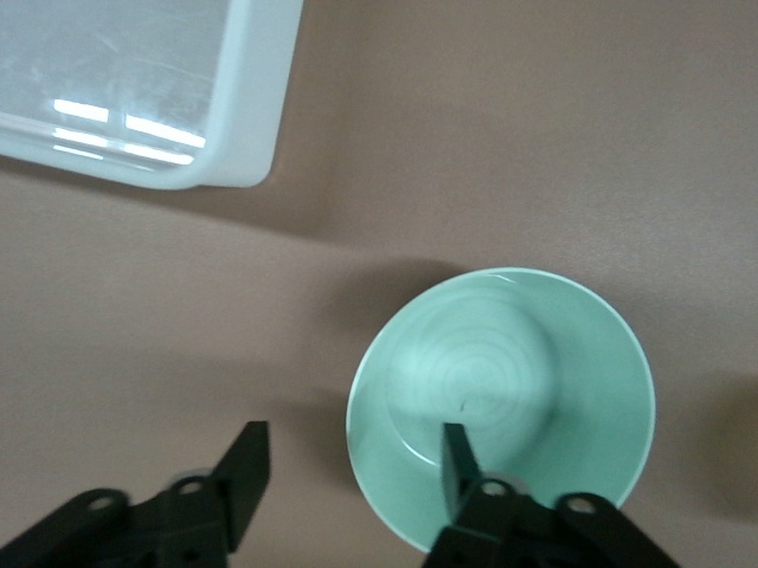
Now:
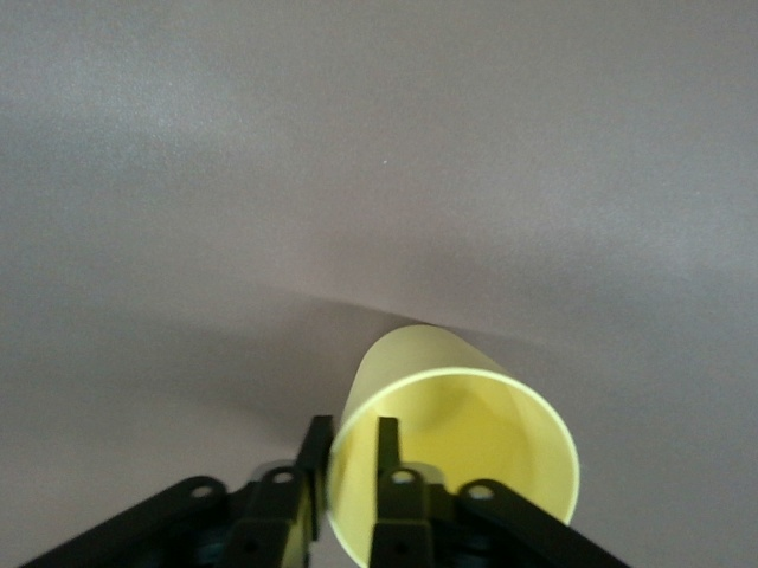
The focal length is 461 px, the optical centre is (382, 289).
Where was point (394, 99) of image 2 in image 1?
out of view
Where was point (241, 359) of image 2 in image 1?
[694, 438]
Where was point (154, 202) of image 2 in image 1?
[636, 304]
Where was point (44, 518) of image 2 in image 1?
out of view
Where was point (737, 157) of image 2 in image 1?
out of view
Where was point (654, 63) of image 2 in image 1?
out of view
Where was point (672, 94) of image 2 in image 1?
out of view
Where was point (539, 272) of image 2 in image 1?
out of view
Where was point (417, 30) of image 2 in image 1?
out of view
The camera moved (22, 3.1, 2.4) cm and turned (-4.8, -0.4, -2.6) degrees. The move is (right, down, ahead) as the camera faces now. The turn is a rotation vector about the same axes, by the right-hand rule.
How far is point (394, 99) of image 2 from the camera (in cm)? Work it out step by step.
Match in image 1: out of view, so can't triangulate
Depth ≈ 18.8 cm
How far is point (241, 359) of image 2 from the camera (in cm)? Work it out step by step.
Match in image 1: (694, 438)
Lens distortion: small
Corrected for the turn = (694, 438) rotated by (4.8, 0.4, 2.6) degrees = (685, 411)
Parallax in x = 685 − 241 = 444 px
Pixels from centre = 685 − 382 = 303 px
Depth = (focal length × move right − pixels from centre × move ahead) / parallax = (461 × 22 − 303 × 2.4) / 444 = (10142 − 727.2) / 444 = 9414.8 / 444 = 21.2 cm
